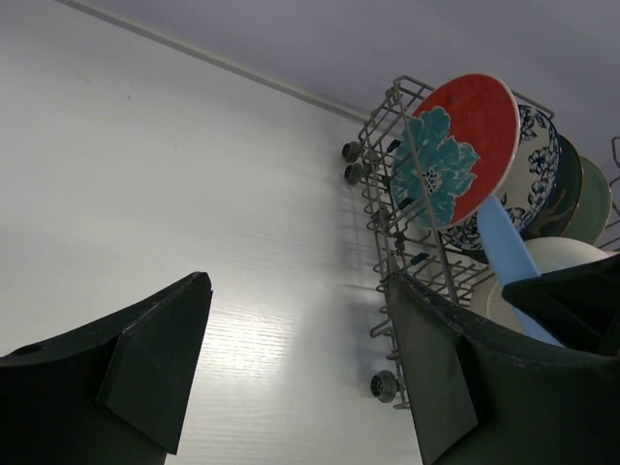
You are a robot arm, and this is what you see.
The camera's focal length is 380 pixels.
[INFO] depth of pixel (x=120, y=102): 48.5 cm
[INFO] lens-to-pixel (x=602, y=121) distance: 80.3 cm
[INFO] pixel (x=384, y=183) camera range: 61.1 cm
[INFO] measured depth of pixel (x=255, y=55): 65.0 cm
